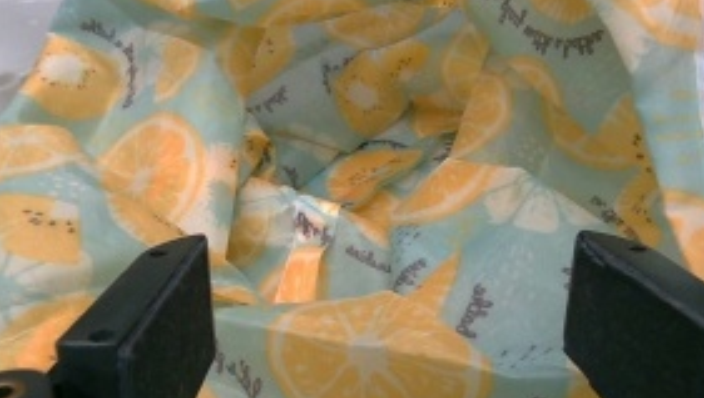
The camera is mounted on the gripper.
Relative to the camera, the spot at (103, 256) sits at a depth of 13.7 cm.
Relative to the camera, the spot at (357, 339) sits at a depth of 12.0 cm.
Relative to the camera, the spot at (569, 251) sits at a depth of 13.0 cm.
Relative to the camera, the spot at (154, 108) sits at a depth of 20.5 cm.
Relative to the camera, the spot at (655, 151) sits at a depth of 11.2 cm.
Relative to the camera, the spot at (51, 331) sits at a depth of 12.0 cm.
